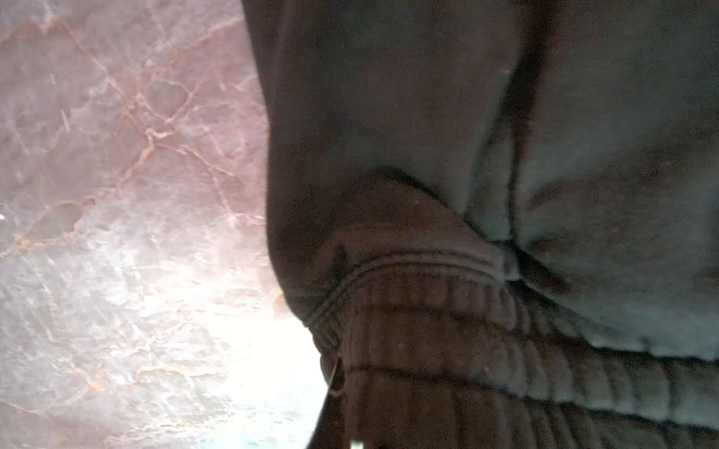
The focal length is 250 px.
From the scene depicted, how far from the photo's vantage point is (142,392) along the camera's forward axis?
0.171 meters

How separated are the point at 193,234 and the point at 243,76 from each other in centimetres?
7.8

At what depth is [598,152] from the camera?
0.084 metres

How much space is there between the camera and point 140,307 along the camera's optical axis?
5.98 inches

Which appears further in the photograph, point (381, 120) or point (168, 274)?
point (168, 274)

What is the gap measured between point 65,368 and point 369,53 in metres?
0.280

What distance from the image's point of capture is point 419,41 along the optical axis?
89mm

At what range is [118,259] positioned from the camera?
14.6 centimetres

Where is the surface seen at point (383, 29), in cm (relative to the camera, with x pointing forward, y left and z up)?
(9.1, -1.0, 6.5)

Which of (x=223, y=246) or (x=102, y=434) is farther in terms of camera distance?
(x=102, y=434)

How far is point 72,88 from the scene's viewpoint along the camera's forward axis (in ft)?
0.409

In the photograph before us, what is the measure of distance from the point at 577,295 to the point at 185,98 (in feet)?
0.579

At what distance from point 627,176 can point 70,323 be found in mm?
302

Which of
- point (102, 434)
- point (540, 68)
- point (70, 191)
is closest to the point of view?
point (540, 68)

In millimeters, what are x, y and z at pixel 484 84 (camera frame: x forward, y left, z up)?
(86, -44, 44)

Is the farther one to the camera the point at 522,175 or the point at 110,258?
the point at 110,258

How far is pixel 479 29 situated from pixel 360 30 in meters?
0.041

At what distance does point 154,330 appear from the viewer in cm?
15.4

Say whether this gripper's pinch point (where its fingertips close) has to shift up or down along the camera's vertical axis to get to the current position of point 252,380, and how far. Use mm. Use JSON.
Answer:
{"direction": "down", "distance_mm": 36}

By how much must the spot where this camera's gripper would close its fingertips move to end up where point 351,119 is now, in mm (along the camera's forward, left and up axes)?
(11, 1, 91)

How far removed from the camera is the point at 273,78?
0.333 feet

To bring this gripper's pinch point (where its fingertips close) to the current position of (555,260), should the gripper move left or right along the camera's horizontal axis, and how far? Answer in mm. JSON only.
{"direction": "right", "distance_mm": 73}

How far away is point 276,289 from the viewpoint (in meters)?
0.130

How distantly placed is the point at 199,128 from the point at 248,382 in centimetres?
13.4

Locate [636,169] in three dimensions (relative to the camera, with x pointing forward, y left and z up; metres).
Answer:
(0.082, -0.091, 0.016)

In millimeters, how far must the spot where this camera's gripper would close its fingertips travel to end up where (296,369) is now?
61

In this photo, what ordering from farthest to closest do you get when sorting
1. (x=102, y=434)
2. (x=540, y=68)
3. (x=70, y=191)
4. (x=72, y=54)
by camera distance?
(x=102, y=434) → (x=70, y=191) → (x=72, y=54) → (x=540, y=68)
